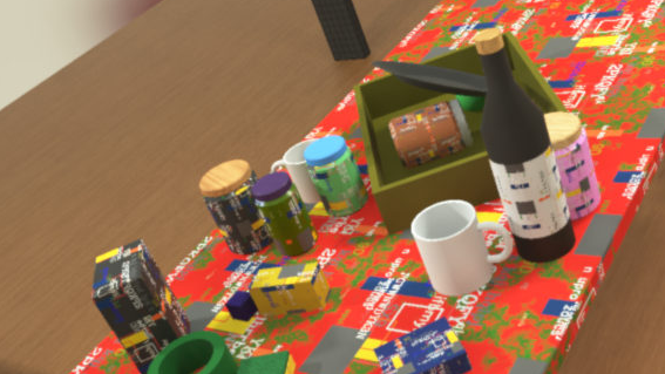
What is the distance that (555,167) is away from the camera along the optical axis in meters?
0.985

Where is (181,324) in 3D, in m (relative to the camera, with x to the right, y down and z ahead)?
(-0.209, 0.190, 1.147)

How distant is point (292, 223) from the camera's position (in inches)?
47.86

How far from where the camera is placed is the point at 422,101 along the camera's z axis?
60.23 inches

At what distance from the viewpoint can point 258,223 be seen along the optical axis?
1.276m

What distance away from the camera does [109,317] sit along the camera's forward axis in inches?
41.80

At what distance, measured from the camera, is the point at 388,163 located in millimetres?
1382

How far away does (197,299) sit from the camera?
1247mm

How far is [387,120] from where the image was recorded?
1.520m

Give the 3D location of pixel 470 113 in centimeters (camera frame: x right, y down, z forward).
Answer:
(24.0, -12.8, 142.8)

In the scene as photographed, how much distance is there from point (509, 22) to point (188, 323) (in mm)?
936

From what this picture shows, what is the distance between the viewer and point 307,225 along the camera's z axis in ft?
4.052

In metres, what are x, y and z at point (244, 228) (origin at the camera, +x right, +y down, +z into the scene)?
(-0.135, 0.063, 1.270)

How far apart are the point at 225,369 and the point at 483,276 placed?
0.343m
